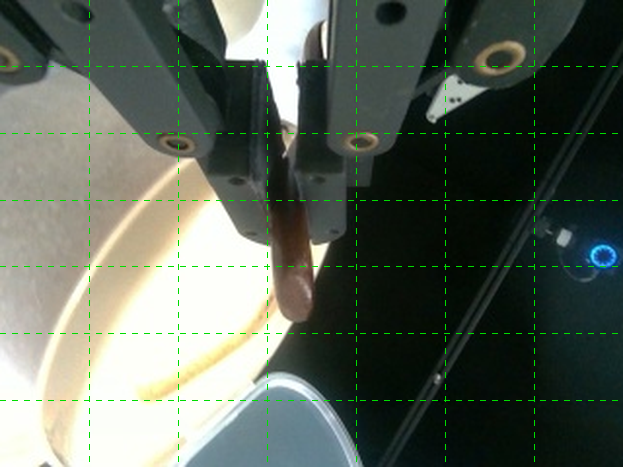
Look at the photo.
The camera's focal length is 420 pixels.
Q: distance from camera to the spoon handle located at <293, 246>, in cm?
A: ~8.9 cm
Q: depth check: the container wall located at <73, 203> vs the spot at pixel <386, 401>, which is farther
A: the spot at pixel <386, 401>
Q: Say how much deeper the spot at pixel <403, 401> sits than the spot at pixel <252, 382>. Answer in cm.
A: ~98.6 cm
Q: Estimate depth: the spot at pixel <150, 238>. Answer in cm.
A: ~14.8 cm
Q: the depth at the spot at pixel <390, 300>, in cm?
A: ~128.1 cm
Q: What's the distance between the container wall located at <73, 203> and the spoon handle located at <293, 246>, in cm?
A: ~11.8 cm
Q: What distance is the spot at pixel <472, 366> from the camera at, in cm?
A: ~119.0 cm
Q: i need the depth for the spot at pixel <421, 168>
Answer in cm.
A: ~123.8 cm
